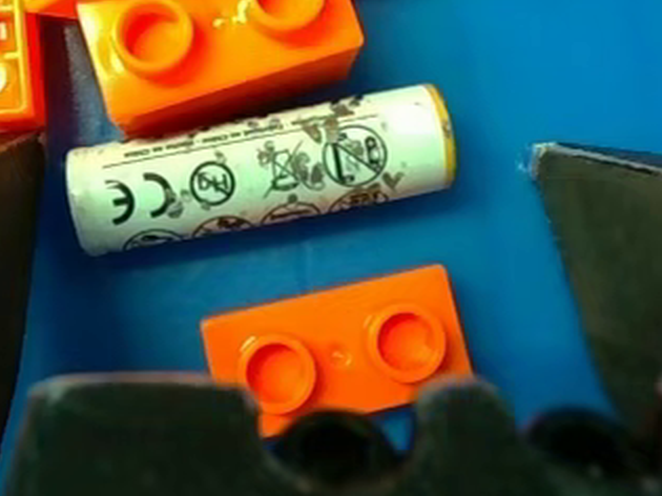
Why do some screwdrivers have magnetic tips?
A magnetic tip holds steel screws in place so they are easier to start and less likely to drop.
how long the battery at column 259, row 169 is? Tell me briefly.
Probably 45 mm.
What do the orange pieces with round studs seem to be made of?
Shiny plastic
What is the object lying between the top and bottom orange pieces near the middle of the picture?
A cylindrical battery
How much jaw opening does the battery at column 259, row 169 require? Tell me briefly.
Close to 12 mm.
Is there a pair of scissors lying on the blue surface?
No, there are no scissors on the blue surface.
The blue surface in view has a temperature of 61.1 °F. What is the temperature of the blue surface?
61.1 °F
